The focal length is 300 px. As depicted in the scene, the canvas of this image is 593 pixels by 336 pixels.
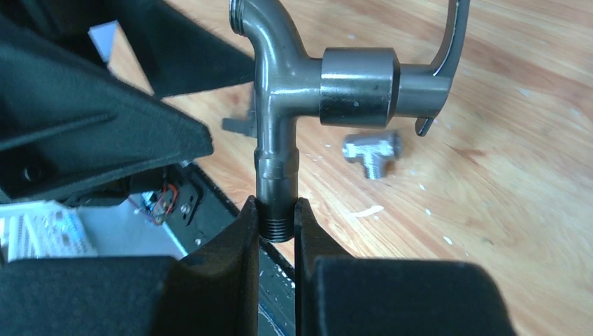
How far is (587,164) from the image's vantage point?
188 mm

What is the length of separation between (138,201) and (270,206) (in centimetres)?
48.7

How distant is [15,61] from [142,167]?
0.050 metres

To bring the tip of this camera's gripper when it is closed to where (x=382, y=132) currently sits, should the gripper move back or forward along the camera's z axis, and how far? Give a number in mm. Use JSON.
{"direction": "forward", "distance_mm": 114}

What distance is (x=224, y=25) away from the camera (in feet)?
1.219

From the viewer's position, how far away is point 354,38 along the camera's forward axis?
272mm

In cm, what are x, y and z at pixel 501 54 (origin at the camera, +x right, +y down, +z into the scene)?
(14.6, -7.8, 20.8)

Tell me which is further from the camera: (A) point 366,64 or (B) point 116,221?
(B) point 116,221

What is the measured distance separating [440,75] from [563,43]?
15.8cm

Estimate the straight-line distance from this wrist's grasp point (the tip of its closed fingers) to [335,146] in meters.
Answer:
0.157

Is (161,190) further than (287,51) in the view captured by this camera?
Yes

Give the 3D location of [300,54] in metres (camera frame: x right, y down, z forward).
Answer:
(0.002, -0.039, 0.105)

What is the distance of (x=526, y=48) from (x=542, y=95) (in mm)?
33

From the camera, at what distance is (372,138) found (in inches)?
9.77

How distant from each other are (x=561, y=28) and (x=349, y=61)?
0.182 metres

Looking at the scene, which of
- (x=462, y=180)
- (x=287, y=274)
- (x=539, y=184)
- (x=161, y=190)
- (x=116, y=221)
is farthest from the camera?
(x=116, y=221)

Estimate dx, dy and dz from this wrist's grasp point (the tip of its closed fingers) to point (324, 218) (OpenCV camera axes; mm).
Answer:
(37, 34, 159)

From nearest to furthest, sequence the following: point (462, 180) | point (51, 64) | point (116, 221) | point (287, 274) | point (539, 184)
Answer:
point (51, 64), point (539, 184), point (462, 180), point (287, 274), point (116, 221)

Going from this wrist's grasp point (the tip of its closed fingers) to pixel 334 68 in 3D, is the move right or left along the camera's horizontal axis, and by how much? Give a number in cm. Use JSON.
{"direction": "right", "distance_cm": 2.0}

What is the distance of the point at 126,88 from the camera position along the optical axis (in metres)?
0.103

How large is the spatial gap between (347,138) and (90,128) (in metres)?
0.195

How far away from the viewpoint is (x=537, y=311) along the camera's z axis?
0.209 metres

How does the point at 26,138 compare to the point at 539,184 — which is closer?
the point at 26,138

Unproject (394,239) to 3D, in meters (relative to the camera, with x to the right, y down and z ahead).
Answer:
(0.089, 0.065, 0.266)

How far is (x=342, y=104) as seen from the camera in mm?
103

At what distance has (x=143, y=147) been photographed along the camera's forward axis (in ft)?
0.371

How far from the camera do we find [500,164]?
21.4 centimetres
